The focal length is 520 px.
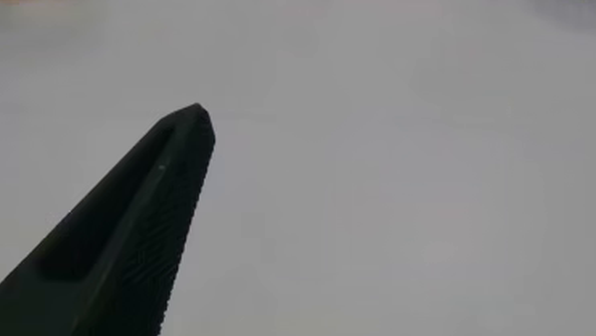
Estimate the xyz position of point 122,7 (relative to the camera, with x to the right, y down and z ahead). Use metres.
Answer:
(-0.136, -0.127, 0.429)

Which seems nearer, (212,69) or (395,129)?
(395,129)

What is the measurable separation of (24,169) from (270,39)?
0.18 m

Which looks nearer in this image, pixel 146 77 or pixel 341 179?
pixel 341 179

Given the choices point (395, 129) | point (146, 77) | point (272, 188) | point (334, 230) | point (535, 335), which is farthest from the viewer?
point (146, 77)

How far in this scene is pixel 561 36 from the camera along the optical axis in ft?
1.30

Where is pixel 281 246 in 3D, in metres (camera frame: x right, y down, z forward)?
(-0.007, 0.039, 0.267)

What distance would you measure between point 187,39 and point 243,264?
20.2 centimetres

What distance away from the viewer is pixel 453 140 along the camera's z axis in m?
0.32

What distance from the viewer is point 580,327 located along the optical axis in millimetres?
229

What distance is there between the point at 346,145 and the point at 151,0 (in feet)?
0.73

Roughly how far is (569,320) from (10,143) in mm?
316

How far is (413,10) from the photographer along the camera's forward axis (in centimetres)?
42.4

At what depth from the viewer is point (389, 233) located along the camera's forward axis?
0.27 m

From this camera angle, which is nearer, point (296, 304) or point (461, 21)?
point (296, 304)

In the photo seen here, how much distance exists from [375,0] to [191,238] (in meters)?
0.27

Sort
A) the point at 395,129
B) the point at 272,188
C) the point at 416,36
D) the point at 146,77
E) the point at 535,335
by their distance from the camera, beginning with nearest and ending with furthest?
the point at 535,335
the point at 272,188
the point at 395,129
the point at 146,77
the point at 416,36

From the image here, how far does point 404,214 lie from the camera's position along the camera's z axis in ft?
0.91

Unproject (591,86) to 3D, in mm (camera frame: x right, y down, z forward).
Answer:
(213, -59, 350)

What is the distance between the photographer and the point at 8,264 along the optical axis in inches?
10.50

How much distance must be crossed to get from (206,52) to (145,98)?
0.201 ft

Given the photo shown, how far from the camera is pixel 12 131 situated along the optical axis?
33.1 cm

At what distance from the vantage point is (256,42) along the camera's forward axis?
394 millimetres
